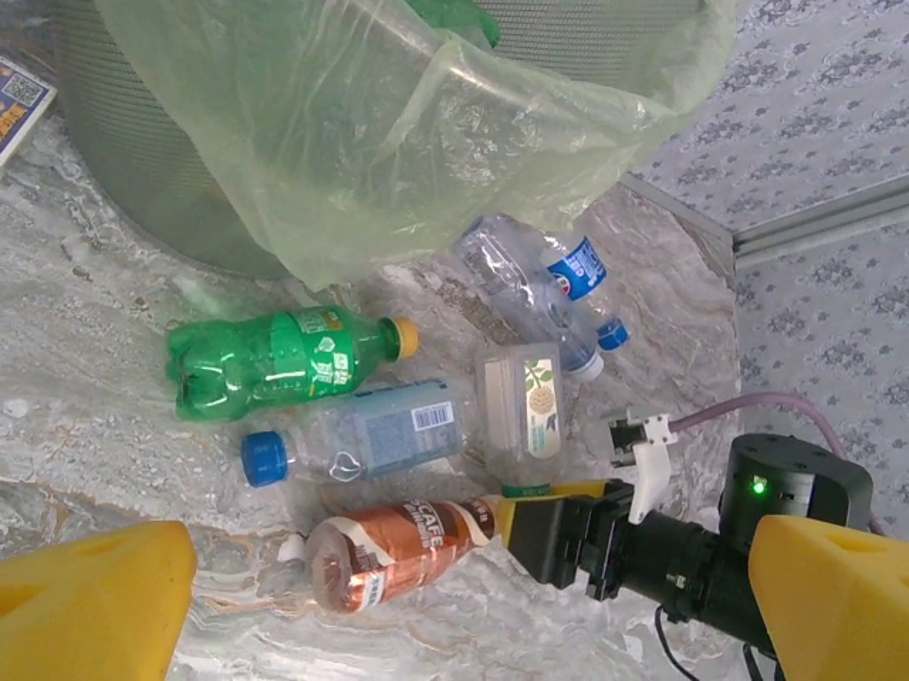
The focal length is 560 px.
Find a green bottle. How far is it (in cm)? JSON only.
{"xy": [232, 369], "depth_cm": 31.5}
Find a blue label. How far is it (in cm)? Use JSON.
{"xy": [578, 273], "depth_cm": 50.3}
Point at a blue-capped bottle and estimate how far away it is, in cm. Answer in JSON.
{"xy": [364, 436], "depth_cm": 35.2}
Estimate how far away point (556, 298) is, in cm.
48.9
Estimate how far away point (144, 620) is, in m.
0.081
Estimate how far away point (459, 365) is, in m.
0.474
